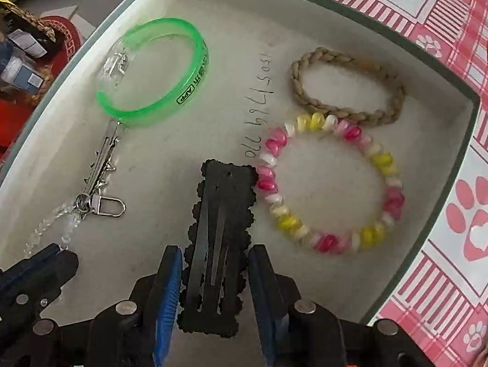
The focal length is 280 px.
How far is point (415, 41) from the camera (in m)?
0.127
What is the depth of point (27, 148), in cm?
16.2
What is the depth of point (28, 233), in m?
0.176
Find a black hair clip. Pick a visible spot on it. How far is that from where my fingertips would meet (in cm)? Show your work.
Where the fingertips would meet: pixel (215, 262), depth ≈ 12.9 cm
Black hair clip: pixel (216, 238), depth ≈ 12.8 cm
Forward = object depth - fingertip depth = 12.8 - 12.9 = -0.1 cm
Right of the fingertips ≈ 0.0 cm
Down from the fingertips ≈ -1.2 cm
Straight-line distance = √(forward² + right² + down²) = √((-0.1)² + 0.0² + (-1.2)²) = 1.2 cm
